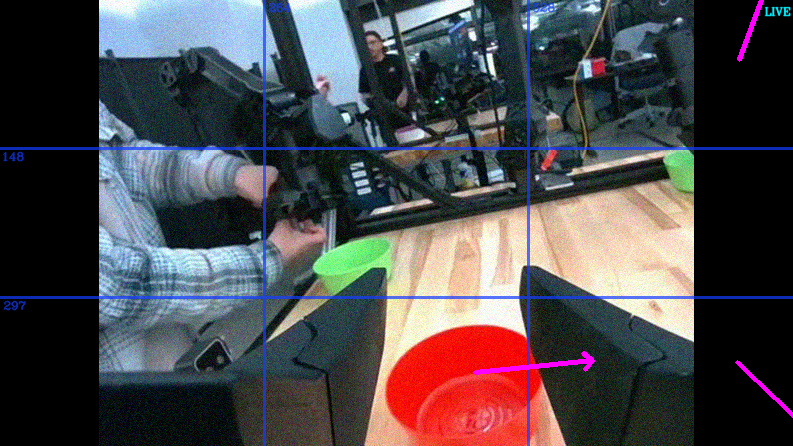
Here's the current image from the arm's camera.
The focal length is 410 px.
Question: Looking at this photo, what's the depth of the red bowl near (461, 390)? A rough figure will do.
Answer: 14 in.

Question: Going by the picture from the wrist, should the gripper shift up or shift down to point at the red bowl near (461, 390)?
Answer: Down.

